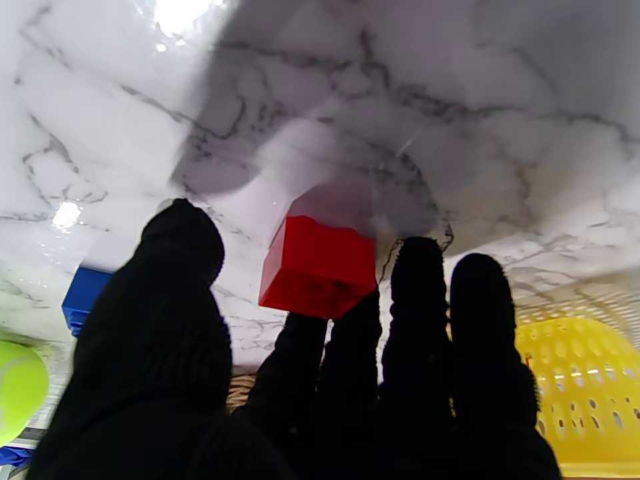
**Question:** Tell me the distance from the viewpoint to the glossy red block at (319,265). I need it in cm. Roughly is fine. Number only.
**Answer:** 11

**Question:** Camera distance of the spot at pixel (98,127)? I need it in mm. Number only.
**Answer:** 97

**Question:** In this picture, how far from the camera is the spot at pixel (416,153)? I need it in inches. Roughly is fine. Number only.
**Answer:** 4

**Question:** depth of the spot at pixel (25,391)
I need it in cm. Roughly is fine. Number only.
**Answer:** 24

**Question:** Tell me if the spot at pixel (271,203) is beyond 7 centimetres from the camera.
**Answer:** yes

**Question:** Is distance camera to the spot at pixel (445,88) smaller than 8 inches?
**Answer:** yes

